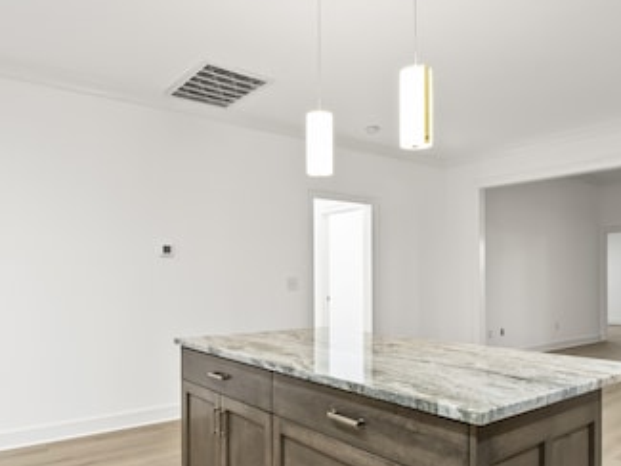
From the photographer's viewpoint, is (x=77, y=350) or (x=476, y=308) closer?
(x=77, y=350)

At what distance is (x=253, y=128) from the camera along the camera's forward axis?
5069mm

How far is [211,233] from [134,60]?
61.3 inches

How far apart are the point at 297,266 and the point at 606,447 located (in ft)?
9.86

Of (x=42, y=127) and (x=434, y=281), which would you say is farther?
(x=434, y=281)

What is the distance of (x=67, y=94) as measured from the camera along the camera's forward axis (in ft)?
13.6

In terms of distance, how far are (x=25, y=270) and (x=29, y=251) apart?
137 millimetres

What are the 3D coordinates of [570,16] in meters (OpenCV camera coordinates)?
(1.48, -1.22, 3.08)

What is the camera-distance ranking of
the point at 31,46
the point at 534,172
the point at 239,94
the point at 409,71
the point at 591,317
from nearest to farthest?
the point at 409,71, the point at 31,46, the point at 239,94, the point at 534,172, the point at 591,317

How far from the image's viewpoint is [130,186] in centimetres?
435

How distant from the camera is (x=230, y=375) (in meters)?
2.20

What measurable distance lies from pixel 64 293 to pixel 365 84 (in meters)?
2.74

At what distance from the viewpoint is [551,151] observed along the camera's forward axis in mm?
5640

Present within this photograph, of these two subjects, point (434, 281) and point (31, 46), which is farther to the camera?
point (434, 281)

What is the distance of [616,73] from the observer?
3906 millimetres

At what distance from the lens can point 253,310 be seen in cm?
493

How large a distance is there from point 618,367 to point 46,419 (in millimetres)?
3734

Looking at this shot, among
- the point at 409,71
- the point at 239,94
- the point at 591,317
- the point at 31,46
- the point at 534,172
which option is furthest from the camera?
the point at 591,317

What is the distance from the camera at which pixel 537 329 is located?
7746mm

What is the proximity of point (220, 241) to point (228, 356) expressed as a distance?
2689mm

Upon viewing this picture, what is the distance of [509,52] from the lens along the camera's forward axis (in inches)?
141

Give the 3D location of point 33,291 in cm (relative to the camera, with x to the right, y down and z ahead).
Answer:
(-196, 43, 389)

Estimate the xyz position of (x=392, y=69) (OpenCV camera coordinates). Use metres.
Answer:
(0.59, -1.15, 3.90)
